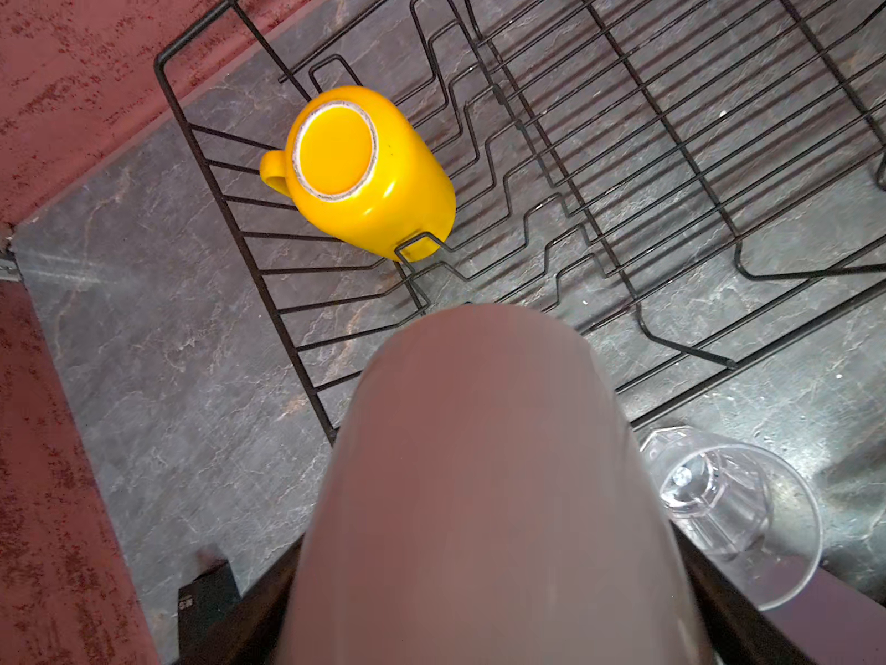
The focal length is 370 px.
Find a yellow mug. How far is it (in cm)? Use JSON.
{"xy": [363, 178], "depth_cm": 19.9}
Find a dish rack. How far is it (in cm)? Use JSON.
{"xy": [662, 146], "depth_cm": 29.5}
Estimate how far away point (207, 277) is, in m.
0.360
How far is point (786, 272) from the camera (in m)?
0.279
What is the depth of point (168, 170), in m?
0.372
